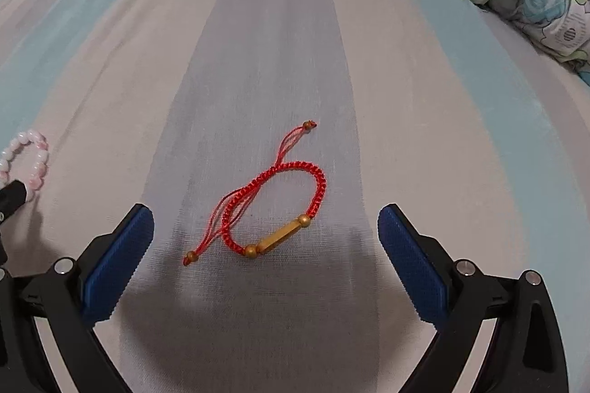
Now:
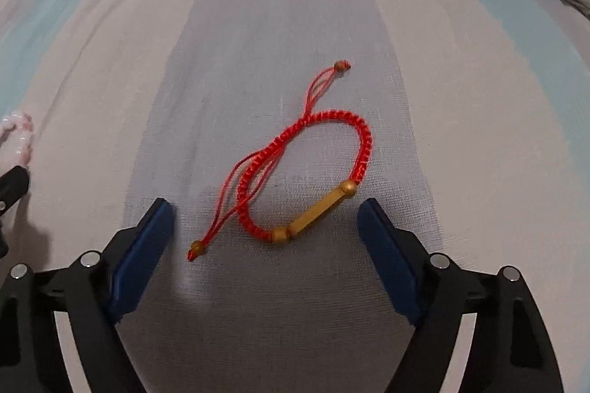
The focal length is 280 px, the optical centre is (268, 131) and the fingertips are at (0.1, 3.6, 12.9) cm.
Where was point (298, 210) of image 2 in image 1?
[266, 233]
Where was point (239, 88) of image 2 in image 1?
[228, 136]
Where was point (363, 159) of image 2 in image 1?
[317, 200]
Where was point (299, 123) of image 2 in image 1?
[271, 170]
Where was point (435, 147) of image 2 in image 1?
[378, 193]
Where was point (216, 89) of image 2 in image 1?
[210, 134]
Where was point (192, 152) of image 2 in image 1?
[190, 185]
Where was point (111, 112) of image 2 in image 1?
[122, 145]
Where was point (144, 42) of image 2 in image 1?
[151, 84]
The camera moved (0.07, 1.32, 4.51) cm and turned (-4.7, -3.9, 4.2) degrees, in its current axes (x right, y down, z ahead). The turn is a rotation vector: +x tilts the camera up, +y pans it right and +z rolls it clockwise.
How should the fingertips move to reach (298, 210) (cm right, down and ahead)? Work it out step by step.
Match in image 1: (266, 233)
Lens distortion: small
With the camera's turn undone = (266, 233) rotated by (4.7, 3.9, -4.2) degrees = (291, 207)
Disparity in x = 291 - 298 = -7 px, too small to triangulate
Estimated depth ≈ 11.7 cm
Right of the camera = (x - centre x) · depth / focal length = (298 - 268) · 11.7 / 280 = 1.3 cm
Down from the camera = (y - centre y) · depth / focal length = (210 - 131) · 11.7 / 280 = 3.3 cm
Offset = (right, down, depth) - fingertips = (1.3, 3.3, 11.7) - (0.1, 3.6, 12.9) = (1.2, -0.3, -1.2) cm
Between the fingers? yes
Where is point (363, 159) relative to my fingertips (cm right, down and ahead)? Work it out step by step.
Match in image 1: (317, 200)
Lens distortion: small
With the camera's turn undone = (317, 200) rotated by (4.7, 3.9, -4.2) degrees = (340, 172)
Disparity in x = 340 - 363 = -23 px
Pixels from centre = 340 - 268 = 72 px
Depth = (focal length · move right - pixels from centre · move ahead) / disparity = (280 · 0.07 - 72 · 4.51) / (-23) = (19.6 - 324.72) / (-23) = -305.12 / (-23) = 13.3 cm
Right of the camera ≈ 4.7 cm
Down from the camera ≈ 1.4 cm
Offset = (right, down, depth) - fingertips = (4.7, 1.4, 13.3) - (0.1, 3.6, 12.9) = (4.6, -2.2, 0.4) cm
Between the fingers? no
